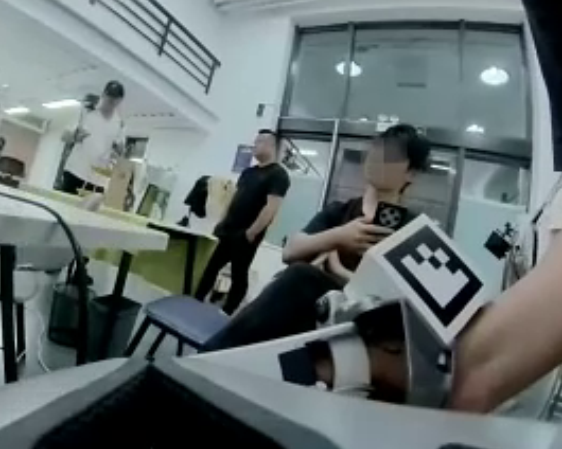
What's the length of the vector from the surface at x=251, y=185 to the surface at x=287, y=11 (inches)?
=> 149.3
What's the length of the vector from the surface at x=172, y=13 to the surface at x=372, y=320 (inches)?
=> 196.7
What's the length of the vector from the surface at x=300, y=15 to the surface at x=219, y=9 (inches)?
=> 55.9
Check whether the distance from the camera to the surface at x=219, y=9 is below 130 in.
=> no
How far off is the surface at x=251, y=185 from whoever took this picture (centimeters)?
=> 245.6
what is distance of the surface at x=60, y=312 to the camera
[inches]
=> 51.4
